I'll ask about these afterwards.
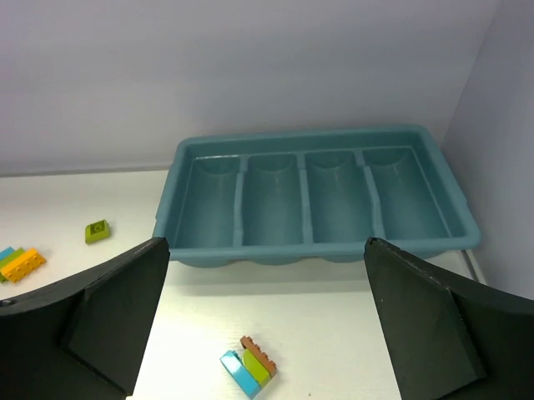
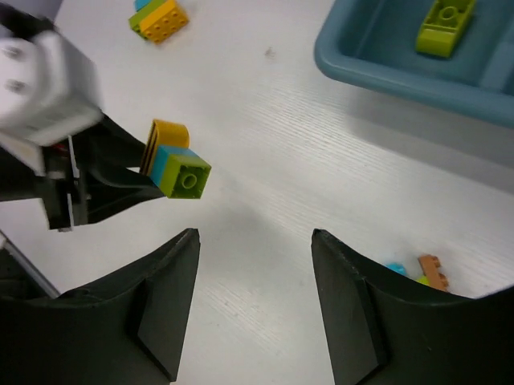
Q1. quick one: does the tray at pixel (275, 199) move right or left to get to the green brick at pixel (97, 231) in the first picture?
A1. left

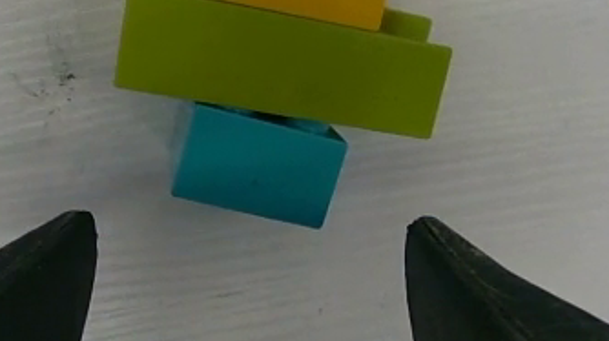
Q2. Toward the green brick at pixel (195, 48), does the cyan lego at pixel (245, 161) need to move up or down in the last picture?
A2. up

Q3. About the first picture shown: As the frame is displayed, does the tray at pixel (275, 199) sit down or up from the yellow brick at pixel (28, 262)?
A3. up

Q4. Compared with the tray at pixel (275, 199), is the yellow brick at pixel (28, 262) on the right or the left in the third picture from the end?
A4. left

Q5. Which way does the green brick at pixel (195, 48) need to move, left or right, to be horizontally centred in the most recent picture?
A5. right

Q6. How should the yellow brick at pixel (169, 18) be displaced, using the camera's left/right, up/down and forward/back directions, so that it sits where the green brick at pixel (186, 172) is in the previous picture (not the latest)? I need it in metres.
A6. right by 0.065 meters; down by 0.228 meters; back by 0.184 meters

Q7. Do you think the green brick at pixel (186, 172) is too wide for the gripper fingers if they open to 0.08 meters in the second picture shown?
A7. no

